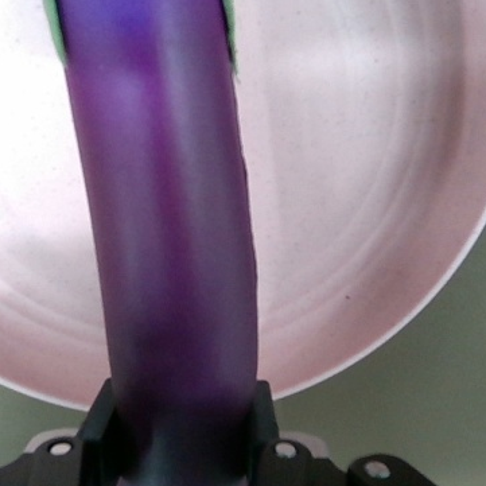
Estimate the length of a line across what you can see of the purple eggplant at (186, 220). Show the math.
Physical size ≈ 3.5 cm
Opposite edges: (93, 229), (248, 215)
Size in the image = sqrt((248 - 93)^2 + (229 - 215)^2) = 156 px
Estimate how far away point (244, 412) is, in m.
0.130
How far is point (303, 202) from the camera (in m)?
0.171
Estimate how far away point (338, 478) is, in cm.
11.4
